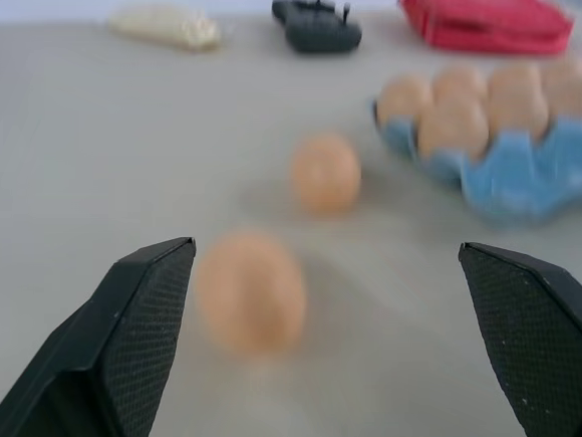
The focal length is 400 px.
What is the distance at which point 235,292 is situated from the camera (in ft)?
0.476

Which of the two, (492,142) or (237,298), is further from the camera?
(492,142)

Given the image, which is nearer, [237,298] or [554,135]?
[237,298]

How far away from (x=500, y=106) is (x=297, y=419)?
21.0 cm

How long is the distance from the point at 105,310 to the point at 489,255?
3.09 inches

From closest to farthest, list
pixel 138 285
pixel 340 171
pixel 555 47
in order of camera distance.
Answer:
pixel 138 285 → pixel 340 171 → pixel 555 47

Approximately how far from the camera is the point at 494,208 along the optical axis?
212 millimetres

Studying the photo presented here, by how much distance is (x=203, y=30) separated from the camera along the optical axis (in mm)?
515

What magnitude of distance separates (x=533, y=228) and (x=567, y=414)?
0.599 feet

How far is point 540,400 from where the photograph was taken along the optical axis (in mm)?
67

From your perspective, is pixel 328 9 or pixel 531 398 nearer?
pixel 531 398

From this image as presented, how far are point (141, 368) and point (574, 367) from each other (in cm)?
7.1

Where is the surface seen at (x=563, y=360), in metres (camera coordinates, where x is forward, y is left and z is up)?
(0.063, -0.045, -0.023)

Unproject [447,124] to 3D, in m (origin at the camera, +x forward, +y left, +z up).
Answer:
(0.224, -0.088, 0.054)

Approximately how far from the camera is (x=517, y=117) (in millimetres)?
229

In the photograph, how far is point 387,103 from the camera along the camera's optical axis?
263 millimetres

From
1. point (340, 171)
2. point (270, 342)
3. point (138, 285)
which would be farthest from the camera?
point (340, 171)

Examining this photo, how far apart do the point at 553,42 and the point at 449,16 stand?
5.50 inches

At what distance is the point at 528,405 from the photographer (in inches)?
2.76

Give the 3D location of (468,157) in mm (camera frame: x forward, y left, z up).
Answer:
(224, -101, 35)

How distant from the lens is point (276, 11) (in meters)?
0.578

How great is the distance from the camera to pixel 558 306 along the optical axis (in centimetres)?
6.5
